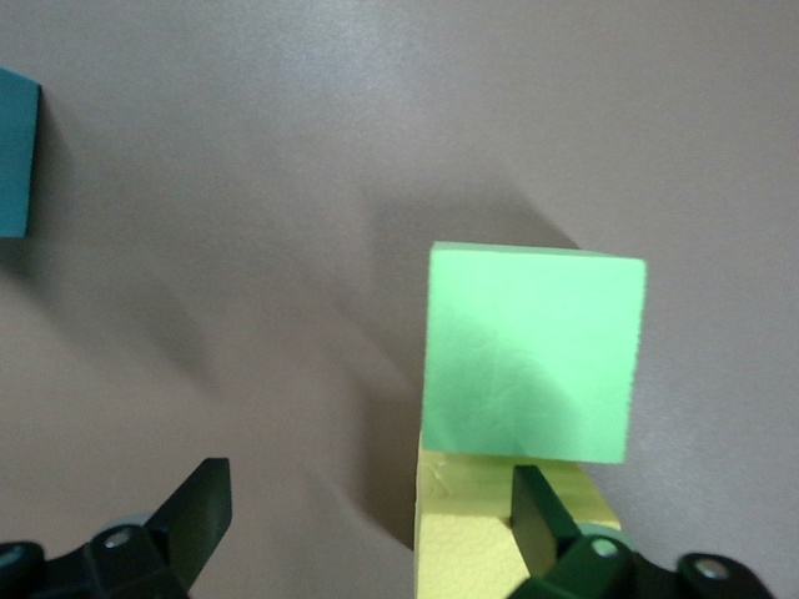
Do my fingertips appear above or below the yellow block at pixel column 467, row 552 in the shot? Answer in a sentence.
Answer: In the shot, the fingertips are above the yellow block at pixel column 467, row 552.
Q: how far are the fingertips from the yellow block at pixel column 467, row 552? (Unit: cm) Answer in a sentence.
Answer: From the fingertips, the distance to the yellow block at pixel column 467, row 552 comes to 3.9 cm.
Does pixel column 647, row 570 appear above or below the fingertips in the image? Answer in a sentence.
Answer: Pixel column 647, row 570 appears below the fingertips in the image.
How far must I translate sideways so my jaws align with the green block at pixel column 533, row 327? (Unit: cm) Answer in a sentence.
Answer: Laterally, the green block at pixel column 533, row 327 lies away from the gripper tips by 4.6 cm right.
